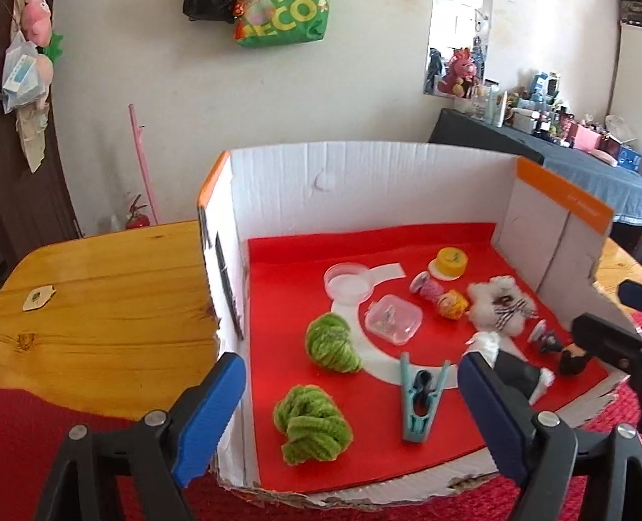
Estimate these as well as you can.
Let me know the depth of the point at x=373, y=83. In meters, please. About 1.115m
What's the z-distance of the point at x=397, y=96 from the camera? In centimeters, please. About 115.1cm
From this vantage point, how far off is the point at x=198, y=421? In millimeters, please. About 72mm
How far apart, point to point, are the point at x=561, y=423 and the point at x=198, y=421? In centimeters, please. About 9.9cm
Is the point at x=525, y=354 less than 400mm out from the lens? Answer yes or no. Yes
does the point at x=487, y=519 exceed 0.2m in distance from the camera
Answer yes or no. No
